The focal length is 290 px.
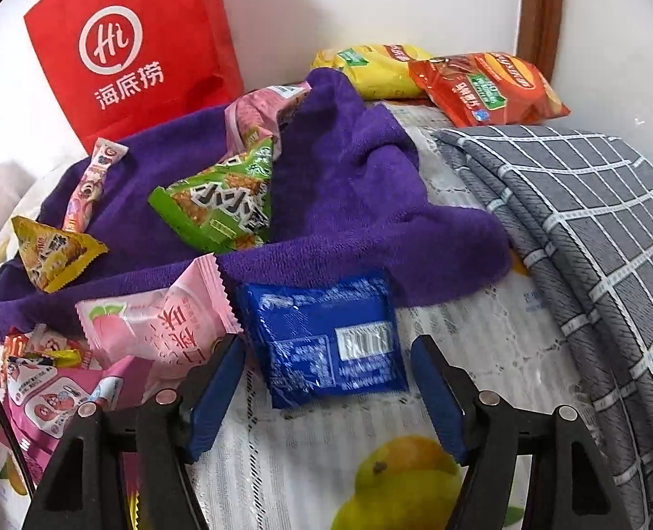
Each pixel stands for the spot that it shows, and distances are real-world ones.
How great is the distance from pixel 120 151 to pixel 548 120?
473 mm

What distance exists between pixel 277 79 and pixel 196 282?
1.237 feet

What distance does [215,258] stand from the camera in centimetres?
11.2

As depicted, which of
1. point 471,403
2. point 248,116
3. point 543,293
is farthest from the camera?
point 248,116

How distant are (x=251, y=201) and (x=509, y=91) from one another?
0.894 feet

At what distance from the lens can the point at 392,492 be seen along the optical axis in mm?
82

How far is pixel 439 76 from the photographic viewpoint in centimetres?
22.6

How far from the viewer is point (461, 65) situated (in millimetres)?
215

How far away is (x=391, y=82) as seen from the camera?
268mm

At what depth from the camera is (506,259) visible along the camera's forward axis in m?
0.130

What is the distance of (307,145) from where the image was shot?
0.729 ft

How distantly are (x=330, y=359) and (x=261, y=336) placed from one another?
0.028 m

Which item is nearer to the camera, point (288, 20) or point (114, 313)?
point (114, 313)

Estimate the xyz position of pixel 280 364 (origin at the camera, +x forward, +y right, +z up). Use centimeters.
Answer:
(10.4, -1.7, -3.7)

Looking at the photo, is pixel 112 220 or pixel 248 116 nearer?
pixel 248 116

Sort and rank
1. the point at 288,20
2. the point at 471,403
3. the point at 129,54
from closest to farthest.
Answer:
the point at 471,403 < the point at 129,54 < the point at 288,20

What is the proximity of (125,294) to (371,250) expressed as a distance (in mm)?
110

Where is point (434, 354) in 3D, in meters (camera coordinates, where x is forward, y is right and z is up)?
(0.093, 0.037, -0.031)

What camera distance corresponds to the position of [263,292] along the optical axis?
0.369 feet

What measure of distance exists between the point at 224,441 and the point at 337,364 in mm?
59

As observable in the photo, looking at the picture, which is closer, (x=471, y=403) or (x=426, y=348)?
(x=471, y=403)

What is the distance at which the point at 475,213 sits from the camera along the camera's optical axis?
4.94 inches

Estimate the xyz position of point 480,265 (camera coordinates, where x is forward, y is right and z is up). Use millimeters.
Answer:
(124, 72, 0)
